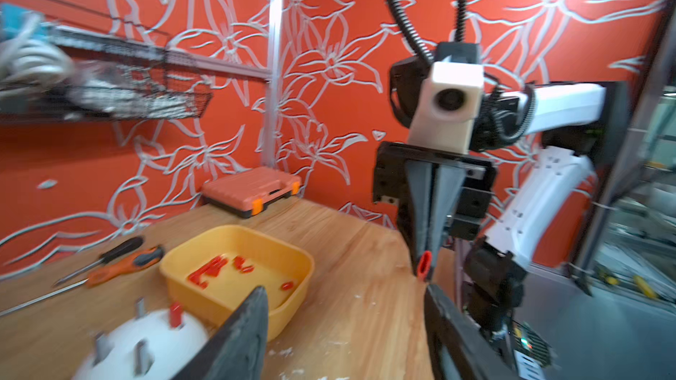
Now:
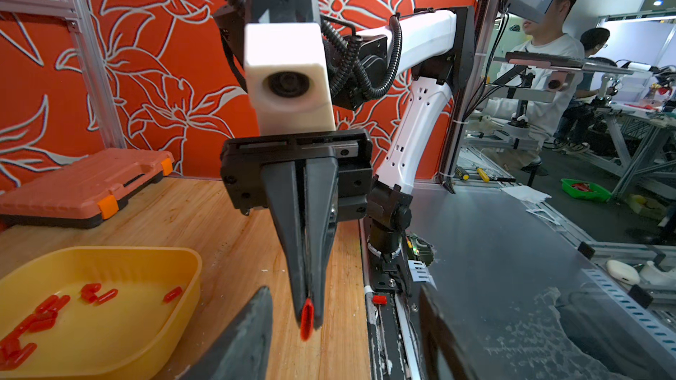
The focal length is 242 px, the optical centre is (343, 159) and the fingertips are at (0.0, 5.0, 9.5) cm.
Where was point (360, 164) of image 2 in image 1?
[481, 187]
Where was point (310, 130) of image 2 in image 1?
[445, 149]
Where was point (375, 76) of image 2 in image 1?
[508, 126]
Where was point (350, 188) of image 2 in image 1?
[467, 207]
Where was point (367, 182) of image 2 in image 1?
[483, 214]
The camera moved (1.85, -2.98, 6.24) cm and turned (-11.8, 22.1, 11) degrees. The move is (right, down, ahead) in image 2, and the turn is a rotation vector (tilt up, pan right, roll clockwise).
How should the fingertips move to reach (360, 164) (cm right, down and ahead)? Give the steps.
In image 1: (481, 187)
Lens distortion: small, but non-square pixels can throw off triangulation
Estimated depth ≈ 17.3 cm
Right of the camera = (x − centre x) × depth / focal length = (360 − 343) × 17.3 / 242 = 1.2 cm
Down from the camera = (y − centre y) × depth / focal length = (164 − 159) × 17.3 / 242 = 0.4 cm
Offset = (right, down, depth) − fingertips = (1.2, 0.4, 17.3) − (0.0, 5.0, 9.5) = (1.2, -4.6, 7.8) cm
If I closed now, would that point be between the fingertips? no
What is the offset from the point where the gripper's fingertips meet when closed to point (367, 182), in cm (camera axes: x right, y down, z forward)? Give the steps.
In image 1: (483, 214)
Lens distortion: small, but non-square pixels can throw off triangulation
Estimated depth ≈ 17.6 cm
Right of the camera = (x − centre x) × depth / focal length = (367 − 343) × 17.6 / 242 = 1.7 cm
Down from the camera = (y − centre y) × depth / focal length = (182 − 159) × 17.6 / 242 = 1.7 cm
Offset = (right, down, depth) − fingertips = (1.7, 1.7, 17.6) − (0.0, 5.0, 9.5) = (1.7, -3.3, 8.1) cm
If I closed now, would that point be between the fingertips? no
